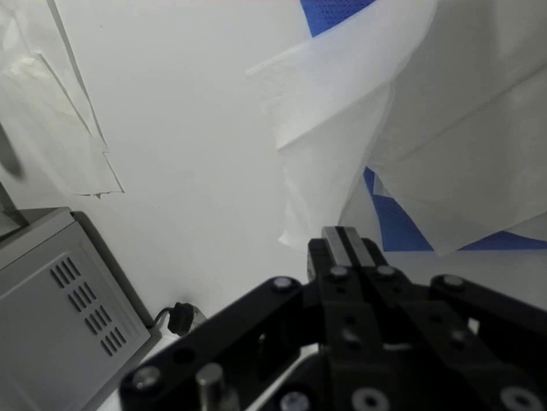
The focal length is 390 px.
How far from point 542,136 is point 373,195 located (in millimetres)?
127

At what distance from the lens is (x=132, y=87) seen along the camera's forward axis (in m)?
0.42

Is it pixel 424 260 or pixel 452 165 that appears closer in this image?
pixel 452 165

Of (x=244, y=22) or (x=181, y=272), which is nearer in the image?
(x=244, y=22)

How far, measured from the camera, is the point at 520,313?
104mm

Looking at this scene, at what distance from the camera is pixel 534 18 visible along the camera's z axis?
0.634 feet

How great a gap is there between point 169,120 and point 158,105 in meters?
0.02

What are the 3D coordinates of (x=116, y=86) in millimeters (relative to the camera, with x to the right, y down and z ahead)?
(-173, -131, 429)

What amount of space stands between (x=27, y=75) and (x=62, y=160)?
128 mm

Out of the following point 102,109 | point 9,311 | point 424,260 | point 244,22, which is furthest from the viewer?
point 9,311

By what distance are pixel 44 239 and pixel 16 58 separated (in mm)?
255

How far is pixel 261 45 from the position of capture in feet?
1.03

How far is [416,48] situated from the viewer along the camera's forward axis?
0.23 m

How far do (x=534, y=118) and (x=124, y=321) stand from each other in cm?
65.6

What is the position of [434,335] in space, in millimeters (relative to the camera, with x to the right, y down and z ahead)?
(36, 29, 90)

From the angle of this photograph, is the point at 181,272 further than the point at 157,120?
Yes

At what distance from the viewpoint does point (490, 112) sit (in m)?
0.24

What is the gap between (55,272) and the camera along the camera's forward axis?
0.59 m

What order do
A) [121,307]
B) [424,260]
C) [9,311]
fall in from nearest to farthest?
1. [424,260]
2. [9,311]
3. [121,307]

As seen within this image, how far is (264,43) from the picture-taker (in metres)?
0.31

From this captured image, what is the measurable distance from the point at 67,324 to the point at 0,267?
0.13 meters

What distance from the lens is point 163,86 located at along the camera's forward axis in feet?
1.29

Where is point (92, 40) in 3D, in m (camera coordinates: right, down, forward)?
(-0.190, -0.173, 0.410)
